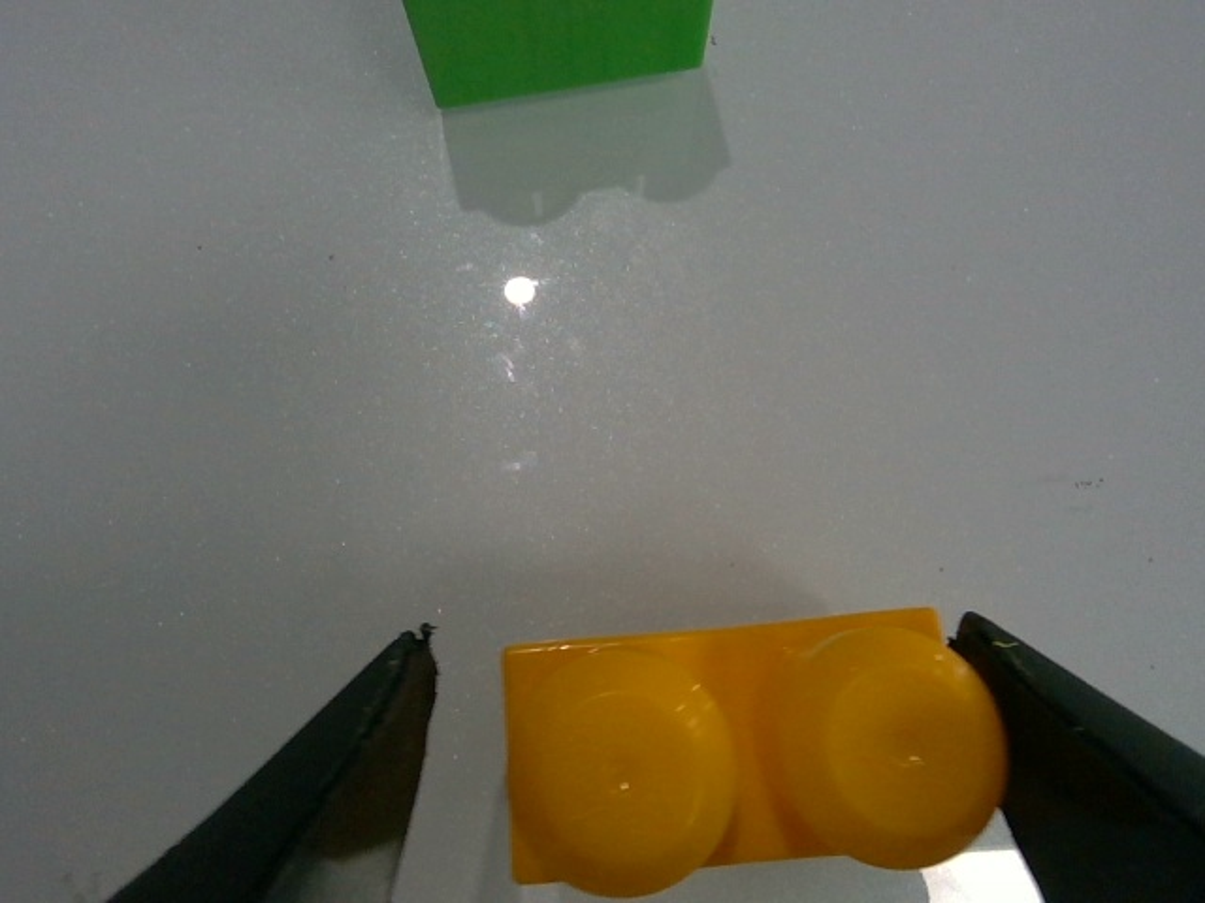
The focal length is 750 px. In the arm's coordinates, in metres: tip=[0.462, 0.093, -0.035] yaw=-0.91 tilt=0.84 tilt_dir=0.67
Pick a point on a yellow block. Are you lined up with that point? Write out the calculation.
Yellow block: at (744, 744)
Going straight down, the gripper lands at: (668, 620)
Gap right in the picture ≈ 0.008 m
Gap up in the picture ≈ -0.015 m
Picture right, in the arm's axes = (cos(yaw), sin(yaw)) = (cos(-0.91), sin(-0.91)) = (0.614, -0.790)
Picture up, in the arm's axes = (-sin(yaw), cos(yaw)) = (0.790, 0.614)
Move = gap right · picture right + gap up · picture up = 0.008 · (0.614, -0.790) + (-0.015) · (0.790, 0.614) = (-0.007, -0.016) m
Target = tip + move = (0.462, 0.093) + (-0.007, -0.016) = (0.455, 0.077) m
Length of the move = √((-0.007)² + (-0.016)²) = 0.017 m
Lined up (within 0.02 m)? 0.017 < 0.02, so yes
